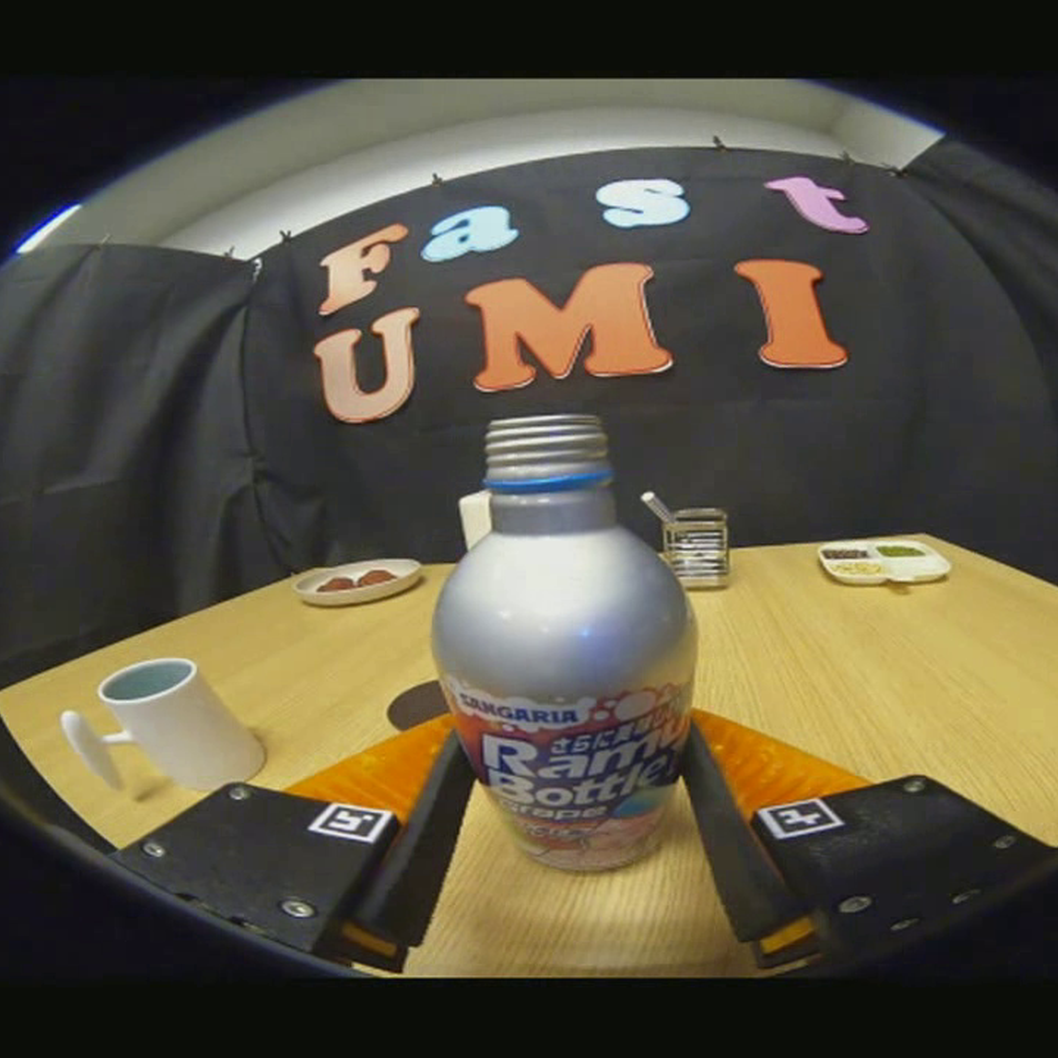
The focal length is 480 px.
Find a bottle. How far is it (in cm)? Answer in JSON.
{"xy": [566, 663], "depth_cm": 9.3}
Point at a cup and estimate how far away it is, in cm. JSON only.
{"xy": [175, 722], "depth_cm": 19.6}
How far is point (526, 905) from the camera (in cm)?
14.0
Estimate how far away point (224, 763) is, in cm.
21.8
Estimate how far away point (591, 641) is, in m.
0.093
